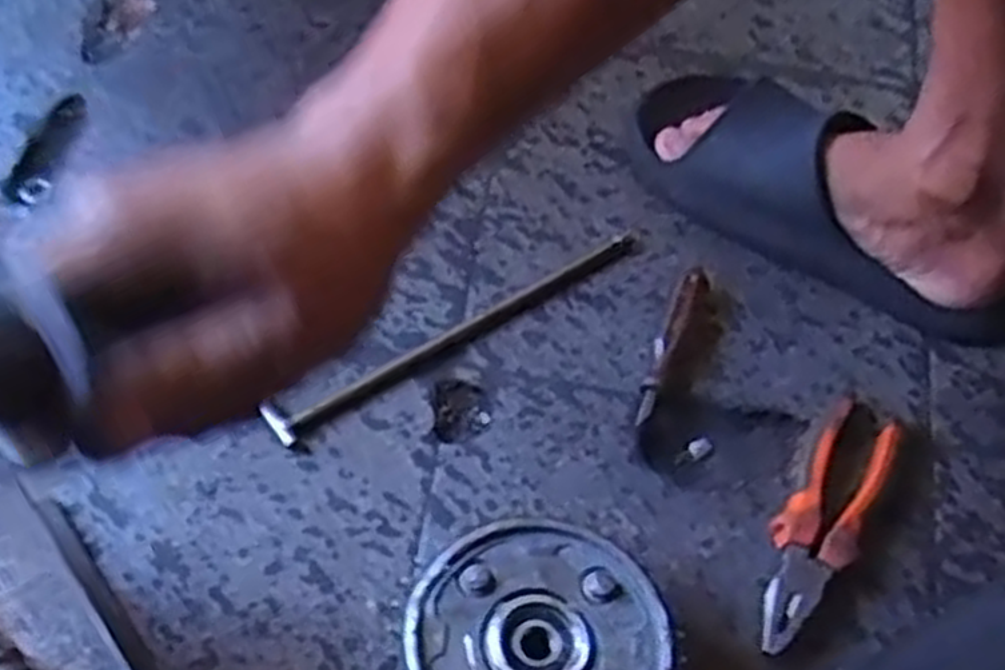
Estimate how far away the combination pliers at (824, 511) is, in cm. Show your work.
Opposite edges: (878, 414), (760, 648)
Actual size parallel to the image plane ≈ 15.3 cm
Apparent size = √((878 - 760)² + (648 - 414)²) = 262 px
Focal length ≈ 1040 px
Distance = focal length · actual size / apparent size = 1040 · 15.3 / 262 = 60.7 cm
